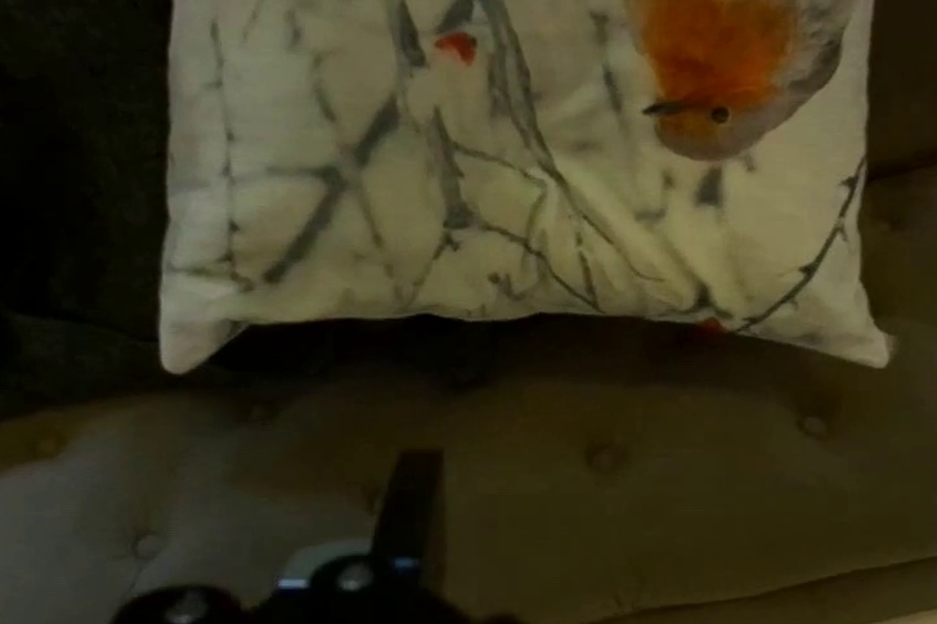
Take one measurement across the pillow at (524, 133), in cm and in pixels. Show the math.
Actual size ≈ 39.2 cm
Edges: (171, 135), (863, 133)
Size in pixels = √((863 − 171)² + (135 − 133)²) = 692 px
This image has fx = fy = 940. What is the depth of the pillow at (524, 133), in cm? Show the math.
Distance from the camera = focal length × actual size / size in pixels = 940 × 39.2 / 692 = 53.2 cm
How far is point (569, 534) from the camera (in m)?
0.640
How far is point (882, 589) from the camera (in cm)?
65.6
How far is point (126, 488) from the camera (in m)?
0.664
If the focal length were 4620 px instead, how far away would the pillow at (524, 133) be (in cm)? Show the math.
Distance from the camera = focal length × actual size / size in pixels = 4620 × 39.2 / 692 = 261.7 cm
